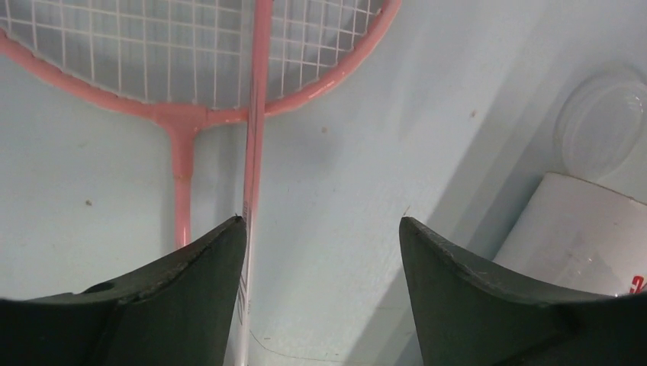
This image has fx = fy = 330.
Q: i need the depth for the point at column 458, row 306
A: The depth of the point at column 458, row 306 is 79 millimetres.
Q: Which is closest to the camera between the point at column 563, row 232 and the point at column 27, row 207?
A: When the point at column 563, row 232 and the point at column 27, row 207 are compared by distance to the camera, the closer is the point at column 27, row 207.
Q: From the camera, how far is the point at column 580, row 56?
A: The point at column 580, row 56 appears at a camera distance of 193 millimetres.
